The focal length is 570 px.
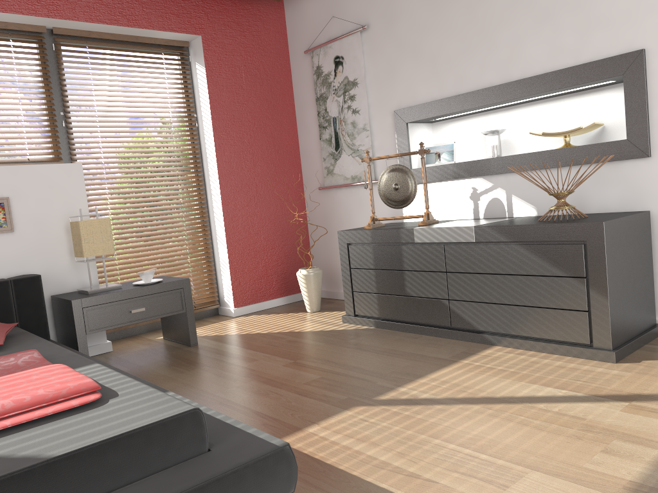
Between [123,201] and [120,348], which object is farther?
[123,201]

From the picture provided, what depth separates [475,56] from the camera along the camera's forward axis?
3388mm

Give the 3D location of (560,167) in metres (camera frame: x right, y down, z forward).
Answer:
(1.19, -0.41, 2.95)

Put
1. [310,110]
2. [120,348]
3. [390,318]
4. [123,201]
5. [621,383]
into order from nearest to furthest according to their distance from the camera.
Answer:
[621,383] → [390,318] → [120,348] → [123,201] → [310,110]

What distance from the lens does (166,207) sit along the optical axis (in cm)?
419

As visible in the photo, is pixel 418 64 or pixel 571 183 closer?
pixel 571 183

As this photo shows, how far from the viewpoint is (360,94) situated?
4119 millimetres

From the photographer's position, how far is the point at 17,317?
313cm

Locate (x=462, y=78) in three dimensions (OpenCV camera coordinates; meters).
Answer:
(0.81, -1.03, 3.48)

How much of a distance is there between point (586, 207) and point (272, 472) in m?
2.29

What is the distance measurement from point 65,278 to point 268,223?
1.61 m

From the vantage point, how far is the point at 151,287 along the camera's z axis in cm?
336

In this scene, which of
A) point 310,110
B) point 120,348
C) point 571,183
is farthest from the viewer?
point 310,110

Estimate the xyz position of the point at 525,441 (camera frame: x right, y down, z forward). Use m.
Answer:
(0.62, 0.62, 1.80)

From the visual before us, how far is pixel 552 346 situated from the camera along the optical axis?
263cm

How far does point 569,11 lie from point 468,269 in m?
1.43

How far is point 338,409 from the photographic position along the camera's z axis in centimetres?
223

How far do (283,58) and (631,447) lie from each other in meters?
3.87

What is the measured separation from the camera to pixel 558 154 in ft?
10.1

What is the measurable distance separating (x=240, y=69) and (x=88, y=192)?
1.47 metres

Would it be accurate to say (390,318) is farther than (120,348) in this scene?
No

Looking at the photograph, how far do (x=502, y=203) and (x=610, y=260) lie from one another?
3.31ft

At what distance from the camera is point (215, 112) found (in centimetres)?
425
